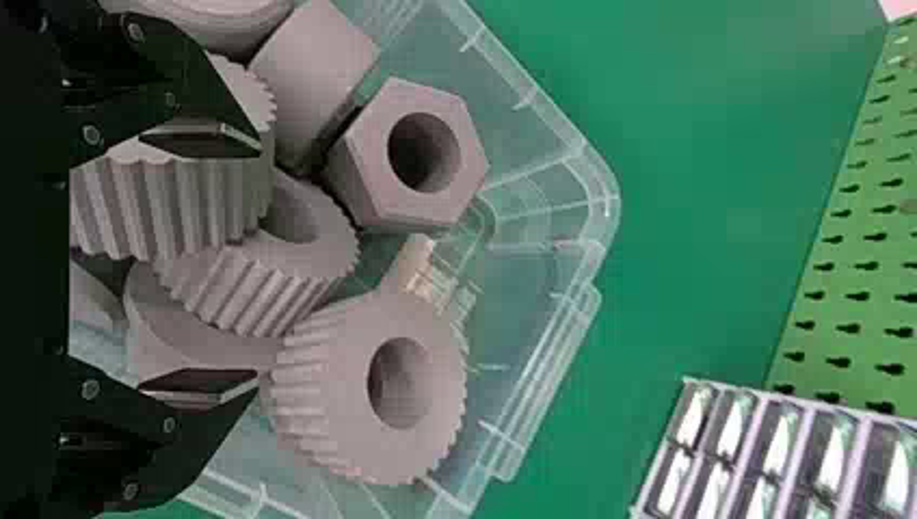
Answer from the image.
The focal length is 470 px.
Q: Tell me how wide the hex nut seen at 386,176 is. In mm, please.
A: Approx. 85 mm
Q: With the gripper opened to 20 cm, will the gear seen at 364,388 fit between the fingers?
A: Yes
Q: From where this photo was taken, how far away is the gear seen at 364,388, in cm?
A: Approx. 23.6 cm
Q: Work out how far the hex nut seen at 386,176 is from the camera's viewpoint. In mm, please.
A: Approx. 277 mm
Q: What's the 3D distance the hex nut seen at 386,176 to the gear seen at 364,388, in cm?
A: Approx. 12.2 cm
